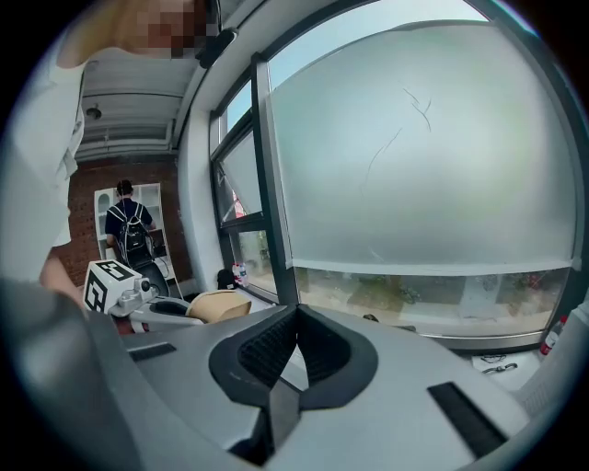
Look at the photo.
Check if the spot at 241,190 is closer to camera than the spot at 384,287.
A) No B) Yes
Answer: A)
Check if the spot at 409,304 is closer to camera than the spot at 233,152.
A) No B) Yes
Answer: B)
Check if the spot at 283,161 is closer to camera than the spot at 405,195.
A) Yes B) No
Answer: B)
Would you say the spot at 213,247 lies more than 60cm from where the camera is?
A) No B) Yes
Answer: B)
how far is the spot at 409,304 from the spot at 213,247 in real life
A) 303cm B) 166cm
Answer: B)
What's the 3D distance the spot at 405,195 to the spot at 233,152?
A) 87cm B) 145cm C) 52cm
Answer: B)
